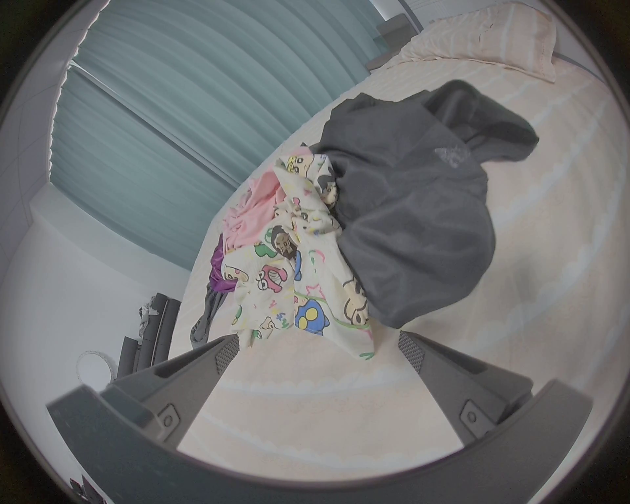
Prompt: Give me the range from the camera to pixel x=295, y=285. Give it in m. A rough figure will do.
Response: 0.18 m.

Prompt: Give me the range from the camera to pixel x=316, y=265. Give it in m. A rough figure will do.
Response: 0.15 m.

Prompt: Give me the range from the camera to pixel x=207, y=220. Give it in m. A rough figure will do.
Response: 1.61 m.

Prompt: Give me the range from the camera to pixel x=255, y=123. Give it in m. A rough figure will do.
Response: 1.02 m.

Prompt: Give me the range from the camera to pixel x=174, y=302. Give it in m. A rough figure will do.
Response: 1.73 m.

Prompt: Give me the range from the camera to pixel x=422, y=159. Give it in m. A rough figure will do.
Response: 0.11 m.

